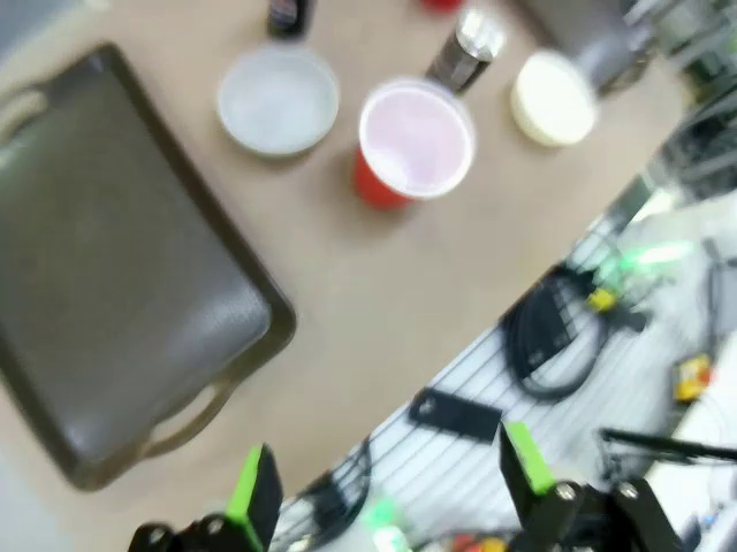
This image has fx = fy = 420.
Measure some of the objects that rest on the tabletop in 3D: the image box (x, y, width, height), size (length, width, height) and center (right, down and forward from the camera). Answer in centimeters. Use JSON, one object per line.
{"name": "red plastic cup", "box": [355, 79, 121, 129], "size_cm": [10.4, 9.8, 10.8], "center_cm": [2.7, -11.0, 37.7]}
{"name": "silver pepper shaker", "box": [426, 6, 80, 88], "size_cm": [7.3, 5.0, 11.7], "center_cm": [9.1, -22.7, 40.2]}
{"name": "white bowl", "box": [218, 47, 122, 109], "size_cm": [11.0, 10.4, 4.8], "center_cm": [-9.1, -17.2, 38.2]}

